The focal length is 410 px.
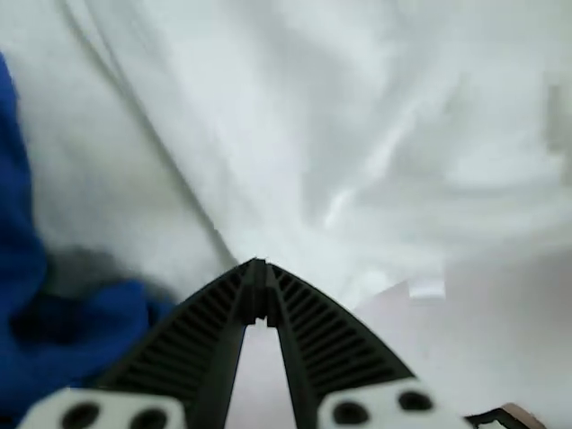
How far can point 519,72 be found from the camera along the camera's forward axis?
0.436 feet

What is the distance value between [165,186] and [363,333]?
8.7cm

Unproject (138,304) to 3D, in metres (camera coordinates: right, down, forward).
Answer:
(-0.050, 0.031, 0.138)

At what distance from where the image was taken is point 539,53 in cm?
13.0

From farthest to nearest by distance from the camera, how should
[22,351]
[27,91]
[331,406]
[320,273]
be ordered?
[320,273] → [27,91] → [22,351] → [331,406]

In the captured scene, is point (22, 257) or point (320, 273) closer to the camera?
point (22, 257)

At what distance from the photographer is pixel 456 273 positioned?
0.555 feet

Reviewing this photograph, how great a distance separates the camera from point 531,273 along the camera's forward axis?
17.1cm

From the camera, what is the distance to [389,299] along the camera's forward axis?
17.4 centimetres

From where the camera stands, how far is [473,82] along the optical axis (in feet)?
0.439

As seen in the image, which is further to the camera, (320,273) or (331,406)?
(320,273)

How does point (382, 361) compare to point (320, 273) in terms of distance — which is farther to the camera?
point (320, 273)

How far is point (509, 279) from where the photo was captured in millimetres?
172

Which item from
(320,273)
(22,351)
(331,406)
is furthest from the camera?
(320,273)

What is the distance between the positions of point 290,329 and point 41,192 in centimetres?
10.4

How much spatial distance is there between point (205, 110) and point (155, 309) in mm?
74

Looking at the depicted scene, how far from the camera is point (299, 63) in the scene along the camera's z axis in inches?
5.03

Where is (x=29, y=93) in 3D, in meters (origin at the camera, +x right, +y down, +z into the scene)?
(-0.081, -0.038, 0.128)

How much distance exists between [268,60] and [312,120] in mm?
24

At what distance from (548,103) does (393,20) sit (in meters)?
0.062

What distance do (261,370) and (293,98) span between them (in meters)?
0.124

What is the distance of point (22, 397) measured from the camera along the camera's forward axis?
0.354 ft

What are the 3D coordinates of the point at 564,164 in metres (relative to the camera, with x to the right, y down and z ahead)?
(0.102, -0.018, 0.149)
